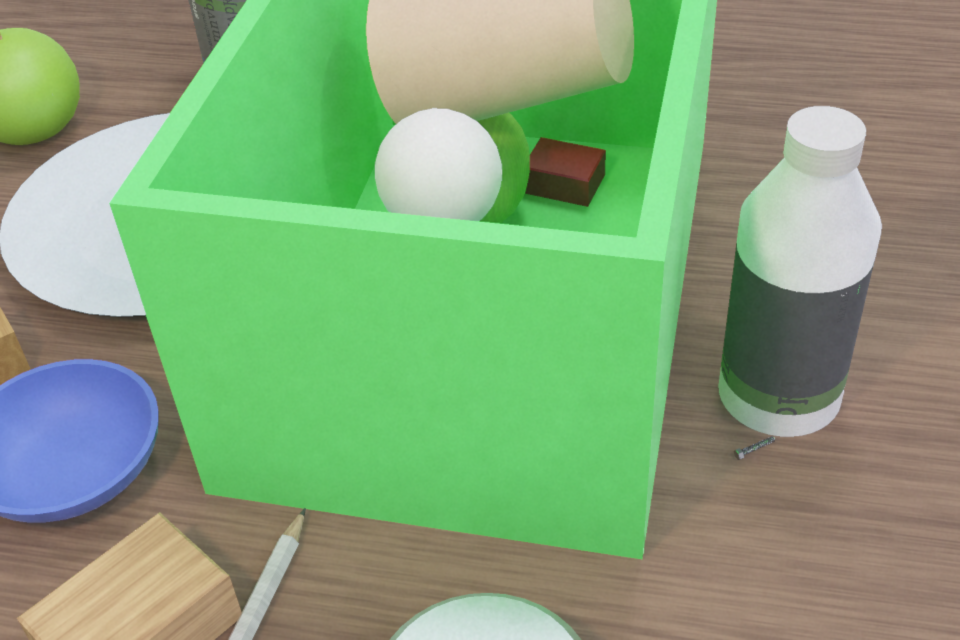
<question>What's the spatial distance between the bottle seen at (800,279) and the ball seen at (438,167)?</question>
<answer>Close to 15.8 centimetres.</answer>
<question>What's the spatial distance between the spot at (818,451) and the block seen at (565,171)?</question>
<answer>Close to 21.7 centimetres.</answer>
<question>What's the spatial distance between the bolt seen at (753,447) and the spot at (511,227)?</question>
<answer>Close to 20.1 centimetres.</answer>
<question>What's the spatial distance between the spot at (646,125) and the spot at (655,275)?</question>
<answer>Close to 32.5 centimetres.</answer>
